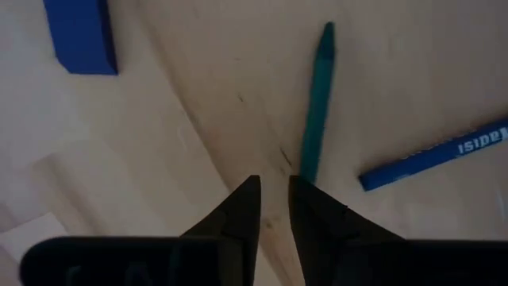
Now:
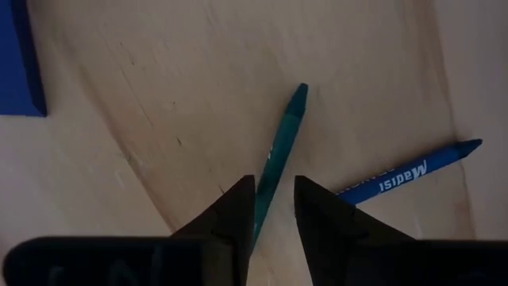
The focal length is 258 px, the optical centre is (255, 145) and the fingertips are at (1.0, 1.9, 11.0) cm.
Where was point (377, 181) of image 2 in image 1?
[455, 143]
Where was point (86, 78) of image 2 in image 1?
[153, 34]
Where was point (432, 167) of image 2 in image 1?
out of view
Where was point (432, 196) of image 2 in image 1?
out of view
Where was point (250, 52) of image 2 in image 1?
out of view
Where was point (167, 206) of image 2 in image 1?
[227, 170]
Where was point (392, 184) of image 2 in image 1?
[474, 146]
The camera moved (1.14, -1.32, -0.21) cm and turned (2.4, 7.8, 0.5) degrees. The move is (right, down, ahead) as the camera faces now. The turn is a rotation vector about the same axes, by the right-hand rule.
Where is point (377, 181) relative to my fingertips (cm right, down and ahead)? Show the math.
Match in image 1: (455, 143)
Lens distortion: small
Without the rotation = (455, 143) rotated by (-2.4, -7.8, -0.5) degrees = (404, 152)
Shift in y = 152 - 181 = -29 px
Pixels from centre = 152 - 145 = 7 px
Depth = (focal length * move down - pixels from centre * move ahead) / shift = (258 * (-1.32) - 7 * (-0.21)) / (-29) = (-340.56 - (-1.47)) / (-29) = -339.09 / (-29) = 11.7 cm
Right of the camera = (x - centre x) * depth / focal length = (377 - 255) * 11.7 / 258 = 5.5 cm
Down from the camera = (y - centre y) * depth / focal length = (181 - 145) * 11.7 / 258 = 1.6 cm
From the fingertips = (right, down, depth) - fingertips = (5.5, 1.6, 11.7) - (1.0, 1.9, 11.0) = (4.5, -0.3, 0.7) cm
Between the fingers? maybe
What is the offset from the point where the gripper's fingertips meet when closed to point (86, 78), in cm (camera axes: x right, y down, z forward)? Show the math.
Match in image 1: (153, 34)
Lens distortion: small
Without the rotation = (153, 34) rotated by (-2.4, -7.8, -0.5) degrees = (111, 41)
Shift in y = 41 - 78 = -37 px
Pixels from centre = 41 - 145 = -104 px
Depth = (focal length * move down - pixels from centre * move ahead) / shift = (258 * (-1.32) - (-104) * (-0.21)) / (-37) = (-340.56 - 21.84) / (-37) = -362.4 / (-37) = 9.8 cm
Right of the camera = (x - centre x) * depth / focal length = (86 - 255) * 9.8 / 258 = -6.4 cm
Down from the camera = (y - centre y) * depth / focal length = (78 - 145) * 9.8 / 258 = -2.5 cm
From the fingertips = (right, down, depth) - fingertips = (-6.4, -2.5, 9.8) - (1.0, 1.9, 11.0) = (-7.4, -4.4, -1.2) cm
Between the fingers? no
